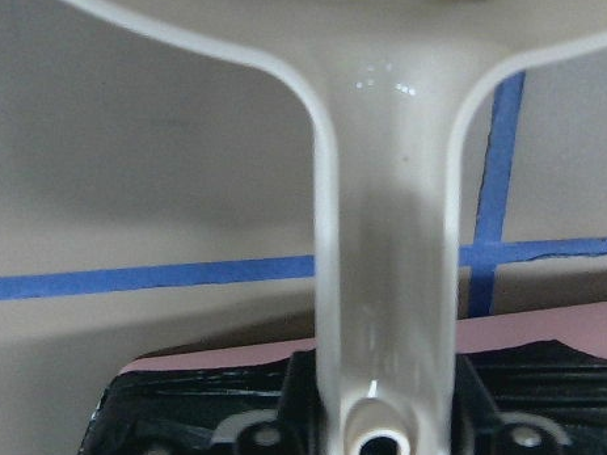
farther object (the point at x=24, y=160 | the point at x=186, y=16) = the point at x=24, y=160
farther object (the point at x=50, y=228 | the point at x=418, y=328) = the point at x=50, y=228
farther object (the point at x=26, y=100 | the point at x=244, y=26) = the point at x=26, y=100
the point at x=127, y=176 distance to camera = 196 mm
